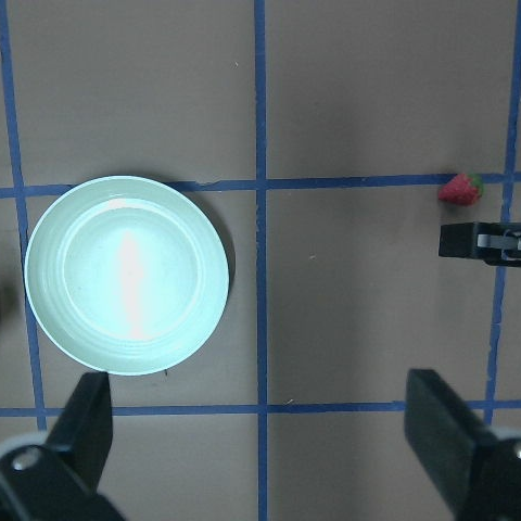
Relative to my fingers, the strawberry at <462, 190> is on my right.
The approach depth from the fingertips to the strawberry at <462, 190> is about 0.327 m.
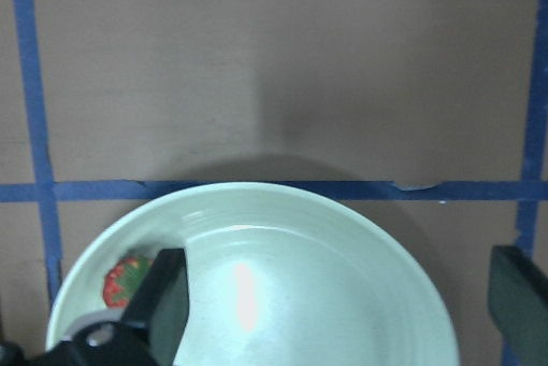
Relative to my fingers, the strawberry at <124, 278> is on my left.
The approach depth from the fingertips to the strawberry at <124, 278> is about 0.060 m.
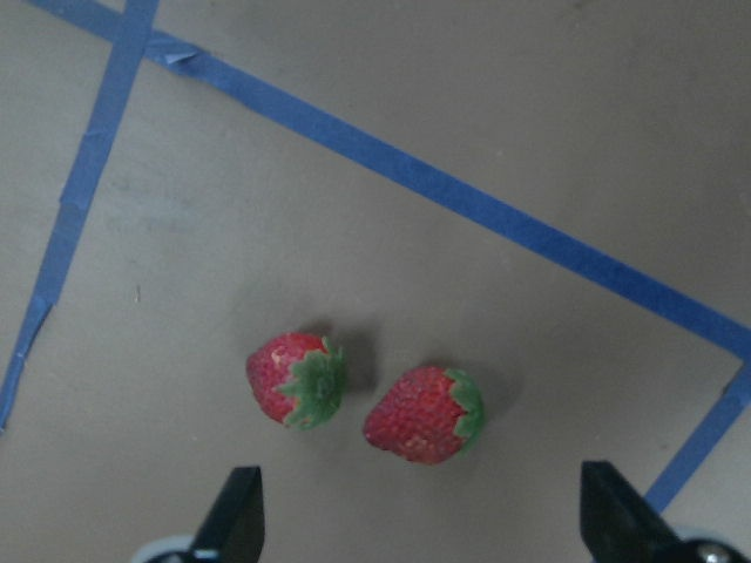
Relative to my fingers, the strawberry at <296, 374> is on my left.
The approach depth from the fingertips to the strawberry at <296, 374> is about 0.011 m.
